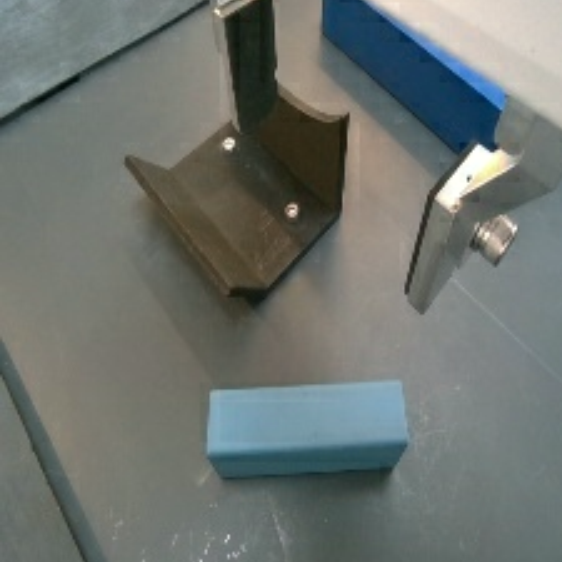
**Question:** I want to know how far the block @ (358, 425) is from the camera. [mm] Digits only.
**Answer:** 194

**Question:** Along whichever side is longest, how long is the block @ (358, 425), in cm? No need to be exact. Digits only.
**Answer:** 10

